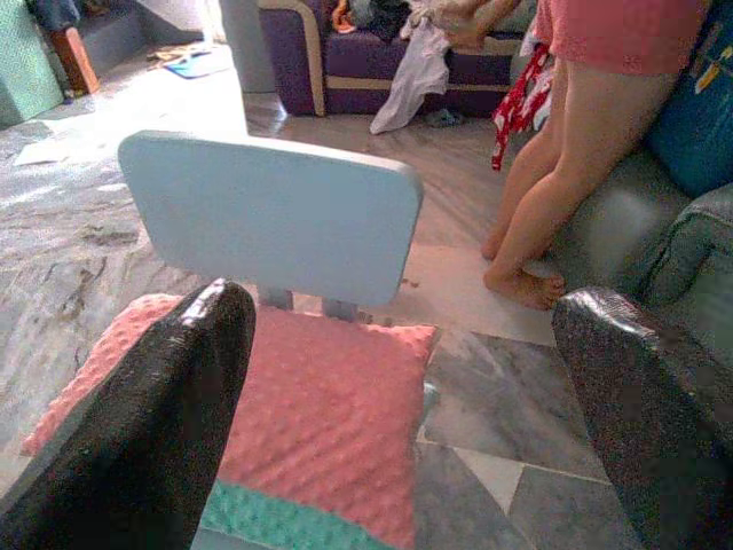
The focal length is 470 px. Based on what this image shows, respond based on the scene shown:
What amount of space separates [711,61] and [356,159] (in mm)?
644

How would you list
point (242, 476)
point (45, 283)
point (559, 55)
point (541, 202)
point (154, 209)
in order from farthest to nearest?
1. point (45, 283)
2. point (541, 202)
3. point (559, 55)
4. point (154, 209)
5. point (242, 476)

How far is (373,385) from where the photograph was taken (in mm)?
495

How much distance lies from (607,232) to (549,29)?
1.407ft

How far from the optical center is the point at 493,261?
4.085 ft

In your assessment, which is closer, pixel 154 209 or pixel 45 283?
pixel 154 209

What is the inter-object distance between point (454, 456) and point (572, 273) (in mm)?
501

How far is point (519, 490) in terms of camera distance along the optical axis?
2.866 feet

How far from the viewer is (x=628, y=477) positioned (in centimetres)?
8.0

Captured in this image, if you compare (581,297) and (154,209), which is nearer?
(581,297)

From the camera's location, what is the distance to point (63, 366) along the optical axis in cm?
108.8

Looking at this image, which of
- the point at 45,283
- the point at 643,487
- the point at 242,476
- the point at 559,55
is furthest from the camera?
the point at 45,283

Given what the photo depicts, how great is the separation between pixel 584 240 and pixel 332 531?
0.771 metres

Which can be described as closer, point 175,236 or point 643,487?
point 643,487

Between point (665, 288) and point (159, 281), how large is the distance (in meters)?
1.196

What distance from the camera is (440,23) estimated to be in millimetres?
1878

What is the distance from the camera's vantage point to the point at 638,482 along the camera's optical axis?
0.077m

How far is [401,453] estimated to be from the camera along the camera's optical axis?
451mm

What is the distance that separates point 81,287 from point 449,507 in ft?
3.634

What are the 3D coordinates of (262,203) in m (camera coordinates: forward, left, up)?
(0.529, 0.121, 0.080)

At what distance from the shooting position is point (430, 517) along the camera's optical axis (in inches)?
33.06

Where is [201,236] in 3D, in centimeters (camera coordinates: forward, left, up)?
(58.1, 21.1, 4.7)

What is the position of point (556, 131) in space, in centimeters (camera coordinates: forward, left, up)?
(108.5, -43.3, 33.2)
